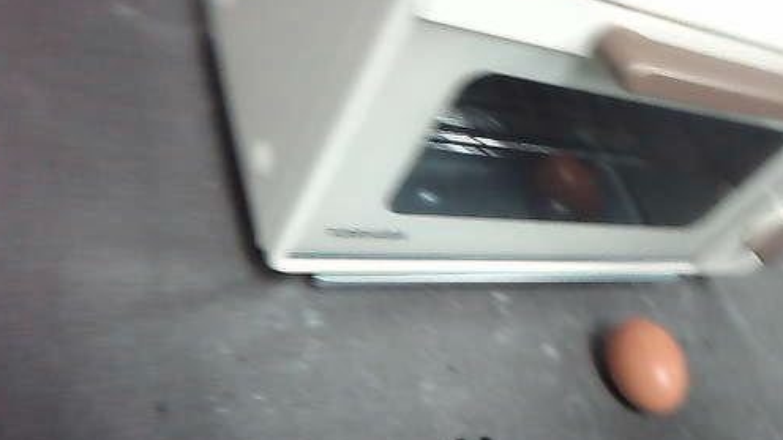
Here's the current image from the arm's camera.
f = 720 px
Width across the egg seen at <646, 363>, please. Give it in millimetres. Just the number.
57

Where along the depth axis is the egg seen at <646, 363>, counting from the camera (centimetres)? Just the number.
42.2

